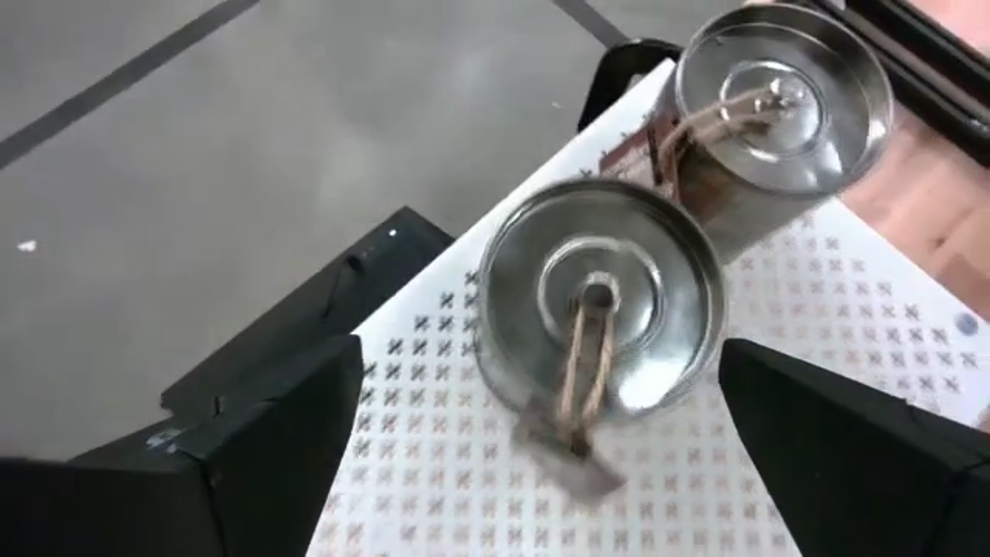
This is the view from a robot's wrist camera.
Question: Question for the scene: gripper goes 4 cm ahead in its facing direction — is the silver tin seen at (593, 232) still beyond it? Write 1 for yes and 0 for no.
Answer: 1

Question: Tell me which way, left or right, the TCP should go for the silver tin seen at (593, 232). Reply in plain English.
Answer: I'd say right.

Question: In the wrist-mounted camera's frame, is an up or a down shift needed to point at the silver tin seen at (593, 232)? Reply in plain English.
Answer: Looks like up.

